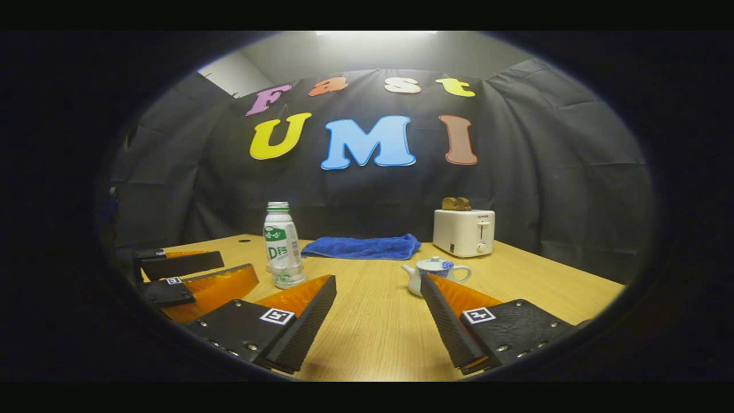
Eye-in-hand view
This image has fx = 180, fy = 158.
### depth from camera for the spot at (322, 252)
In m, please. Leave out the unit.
0.488

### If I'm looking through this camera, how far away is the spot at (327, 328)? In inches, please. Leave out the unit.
6.5

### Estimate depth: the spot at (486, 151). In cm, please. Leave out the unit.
55.1

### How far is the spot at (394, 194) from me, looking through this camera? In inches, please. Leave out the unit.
24.1

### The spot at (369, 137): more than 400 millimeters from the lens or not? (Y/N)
Y.

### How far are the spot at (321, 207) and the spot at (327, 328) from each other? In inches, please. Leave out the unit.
21.0

